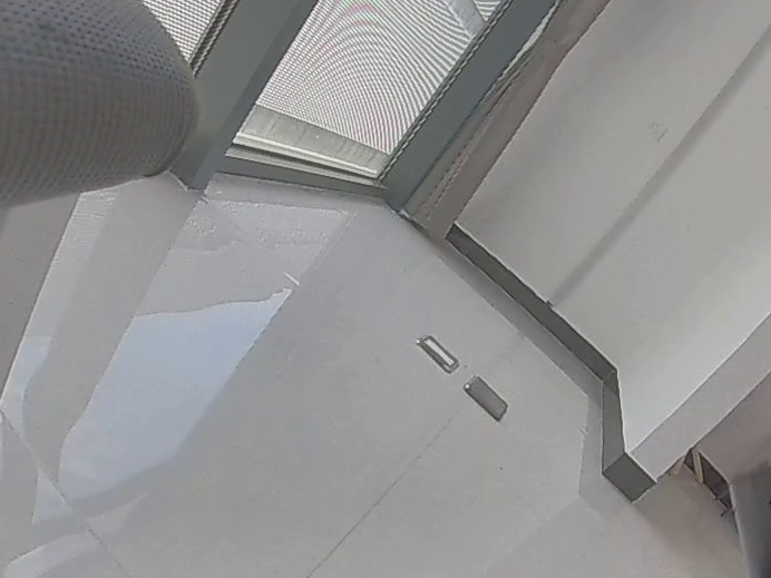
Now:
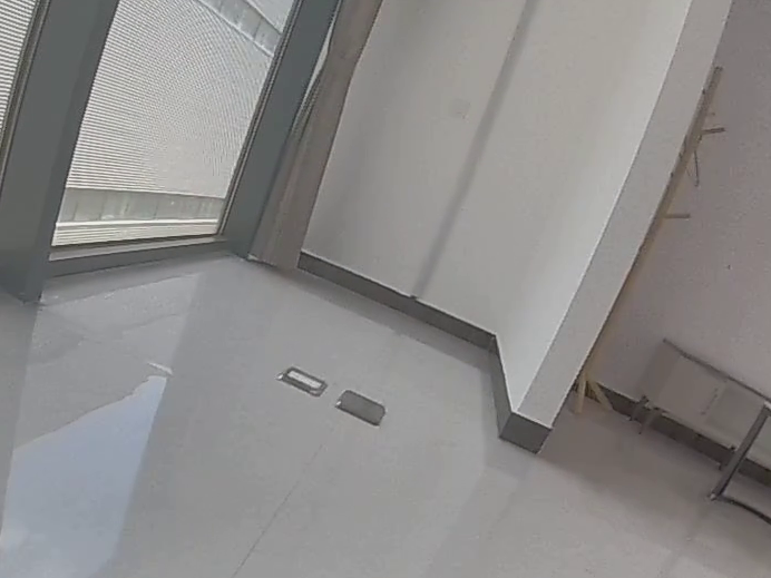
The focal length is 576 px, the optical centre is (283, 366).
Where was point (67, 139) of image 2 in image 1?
[275, 51]
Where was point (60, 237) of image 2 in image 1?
[238, 137]
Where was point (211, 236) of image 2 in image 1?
[369, 180]
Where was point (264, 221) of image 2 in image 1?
[427, 181]
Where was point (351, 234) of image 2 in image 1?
[508, 222]
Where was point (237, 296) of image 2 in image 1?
[379, 246]
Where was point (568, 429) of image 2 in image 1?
[662, 486]
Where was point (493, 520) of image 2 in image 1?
[584, 554]
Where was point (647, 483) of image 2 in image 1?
[719, 569]
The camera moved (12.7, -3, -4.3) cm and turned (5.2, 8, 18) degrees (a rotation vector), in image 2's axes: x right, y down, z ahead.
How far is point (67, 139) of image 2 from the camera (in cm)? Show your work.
Match in image 1: (275, 51)
Lens distortion: too large to triangulate
Depth by eye ≈ 123.6 cm
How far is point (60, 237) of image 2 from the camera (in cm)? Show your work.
Match in image 1: (238, 137)
Lens distortion: too large to triangulate
Depth by eye ≈ 160.5 cm
